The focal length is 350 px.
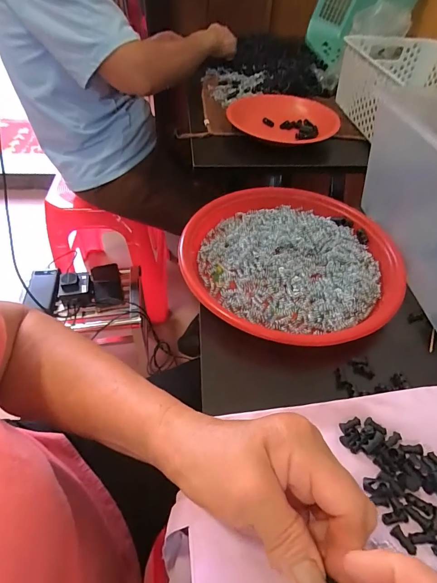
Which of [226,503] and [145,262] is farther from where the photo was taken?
[145,262]

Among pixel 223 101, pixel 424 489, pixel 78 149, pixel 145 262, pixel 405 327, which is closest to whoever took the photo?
pixel 424 489

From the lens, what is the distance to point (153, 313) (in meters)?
1.24

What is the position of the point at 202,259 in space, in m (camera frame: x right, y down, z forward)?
(-0.018, -0.037, 0.395)

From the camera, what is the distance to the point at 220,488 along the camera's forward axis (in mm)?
186

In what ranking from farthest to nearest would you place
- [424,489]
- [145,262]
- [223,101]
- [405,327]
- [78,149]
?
[145,262]
[78,149]
[223,101]
[405,327]
[424,489]

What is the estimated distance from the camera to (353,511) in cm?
18.0

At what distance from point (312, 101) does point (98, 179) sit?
51.0cm

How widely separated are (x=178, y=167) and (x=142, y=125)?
0.509ft

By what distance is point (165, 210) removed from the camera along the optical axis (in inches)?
34.77

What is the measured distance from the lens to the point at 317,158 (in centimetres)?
67.8

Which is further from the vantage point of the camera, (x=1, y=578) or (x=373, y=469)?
(x=373, y=469)

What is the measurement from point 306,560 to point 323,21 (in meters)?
1.30

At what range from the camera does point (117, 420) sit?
0.25 meters

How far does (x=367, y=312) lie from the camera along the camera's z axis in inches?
13.85

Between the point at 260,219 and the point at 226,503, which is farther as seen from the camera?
the point at 260,219

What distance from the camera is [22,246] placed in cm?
183.1

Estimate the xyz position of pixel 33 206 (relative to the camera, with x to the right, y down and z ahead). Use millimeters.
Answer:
(-926, -426, 1743)

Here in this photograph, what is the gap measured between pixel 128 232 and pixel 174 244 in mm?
440

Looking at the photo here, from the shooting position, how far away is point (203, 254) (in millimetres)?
399

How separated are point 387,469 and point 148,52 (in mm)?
735

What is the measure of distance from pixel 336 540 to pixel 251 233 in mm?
306

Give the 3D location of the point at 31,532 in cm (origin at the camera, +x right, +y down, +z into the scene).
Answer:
(-10.2, 13.2, 19.0)
